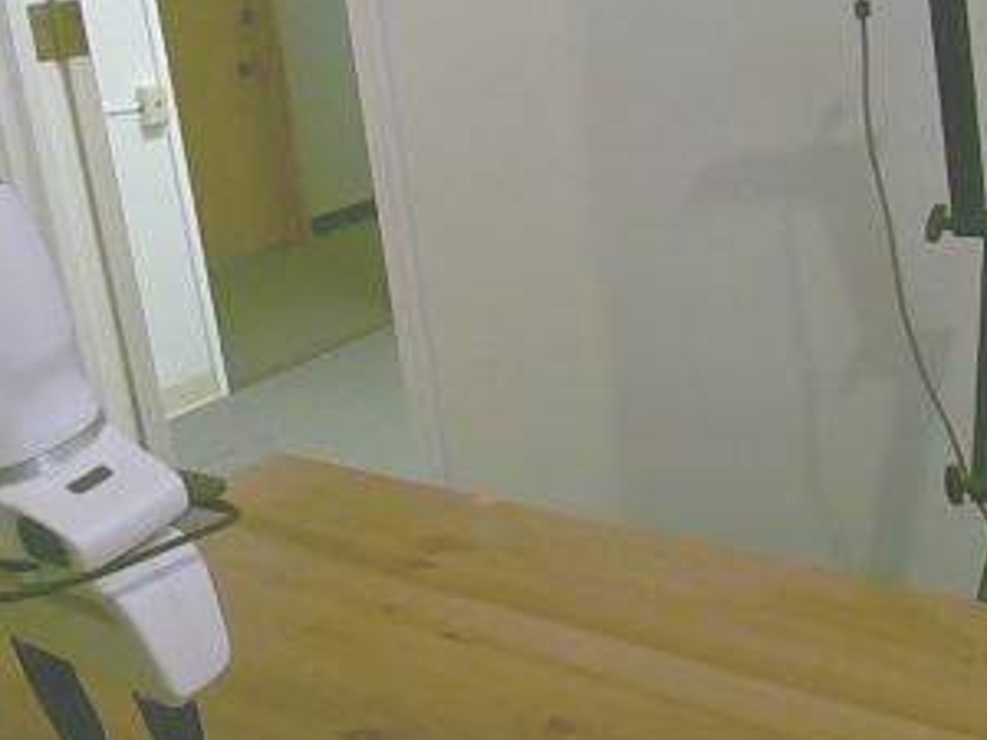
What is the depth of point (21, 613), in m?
0.670
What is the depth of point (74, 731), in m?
0.716
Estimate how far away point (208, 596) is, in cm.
60.6
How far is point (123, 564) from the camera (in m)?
0.586
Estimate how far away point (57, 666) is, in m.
0.705
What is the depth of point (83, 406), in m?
0.615
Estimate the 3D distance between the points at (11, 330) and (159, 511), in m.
0.106
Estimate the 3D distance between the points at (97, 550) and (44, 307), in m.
0.114
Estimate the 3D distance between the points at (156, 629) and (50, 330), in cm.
14.6
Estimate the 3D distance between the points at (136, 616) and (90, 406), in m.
0.106
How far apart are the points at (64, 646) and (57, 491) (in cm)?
10.5
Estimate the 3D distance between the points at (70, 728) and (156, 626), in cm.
17.6
